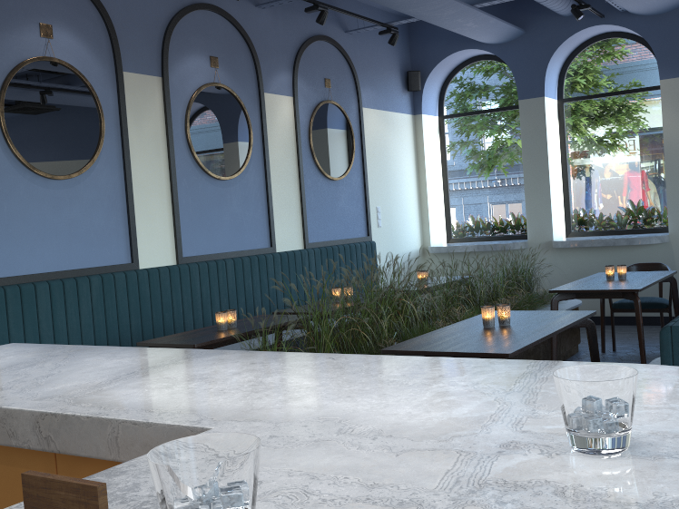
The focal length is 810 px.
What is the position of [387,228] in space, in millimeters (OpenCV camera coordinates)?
(568, -314, 9556)

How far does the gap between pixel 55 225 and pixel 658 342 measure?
5.60 meters

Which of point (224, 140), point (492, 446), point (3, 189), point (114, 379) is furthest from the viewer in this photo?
point (224, 140)

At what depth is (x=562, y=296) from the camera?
6.24 metres

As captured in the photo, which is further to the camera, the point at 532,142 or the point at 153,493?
the point at 532,142

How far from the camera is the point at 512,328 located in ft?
14.5

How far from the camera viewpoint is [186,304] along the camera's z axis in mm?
6626

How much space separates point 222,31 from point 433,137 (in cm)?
394

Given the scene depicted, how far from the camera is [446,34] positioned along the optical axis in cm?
991

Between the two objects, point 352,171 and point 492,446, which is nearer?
point 492,446

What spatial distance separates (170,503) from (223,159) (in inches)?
258

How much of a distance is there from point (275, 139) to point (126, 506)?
275 inches

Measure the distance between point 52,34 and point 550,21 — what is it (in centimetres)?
575

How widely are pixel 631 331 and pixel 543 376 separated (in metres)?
7.52

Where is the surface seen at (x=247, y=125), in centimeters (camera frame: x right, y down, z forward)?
(-85, -119, 745)

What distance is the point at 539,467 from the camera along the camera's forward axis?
3.31ft

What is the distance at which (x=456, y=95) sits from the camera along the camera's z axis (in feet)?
34.2

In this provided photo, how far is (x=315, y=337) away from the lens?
4.70 m

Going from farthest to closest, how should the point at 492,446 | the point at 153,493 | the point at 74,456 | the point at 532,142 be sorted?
the point at 532,142 → the point at 74,456 → the point at 492,446 → the point at 153,493

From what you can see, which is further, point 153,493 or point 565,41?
point 565,41

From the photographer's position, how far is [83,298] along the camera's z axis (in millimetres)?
5786

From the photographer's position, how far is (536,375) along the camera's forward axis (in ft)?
5.10

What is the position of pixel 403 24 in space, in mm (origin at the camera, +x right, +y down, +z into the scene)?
(807, -2891, 10078)
